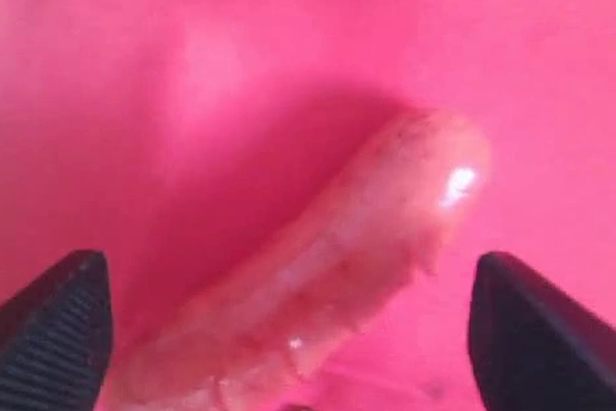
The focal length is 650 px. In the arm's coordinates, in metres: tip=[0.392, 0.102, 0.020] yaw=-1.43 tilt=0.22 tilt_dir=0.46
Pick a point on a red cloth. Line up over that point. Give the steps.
Red cloth: pixel (139, 31)
Where the gripper would land: (298, 277)
Gap right in the image ≈ -0.039 m
Gap up in the image ≈ 0.047 m
Image right, in the arm's axes = (cos(yaw), sin(yaw)) = (cos(-1.43), sin(-1.43)) = (0.140, -0.990)
Image up, in the arm's axes = (-sin(yaw), cos(yaw)) = (0.990, 0.140)
Move = gap right · image right + gap up · image up = -0.039 · (0.140, -0.990) + 0.047 · (0.990, 0.140) = (0.041, 0.045) m
Target = tip + move = (0.392, 0.102) + (0.041, 0.045) = (0.433, 0.147) m
Distance to move = √(0.041² + 0.045²) = 0.061 m
Already lined up (within 0.02 m)? 0.061 ≥ 0.02, so no
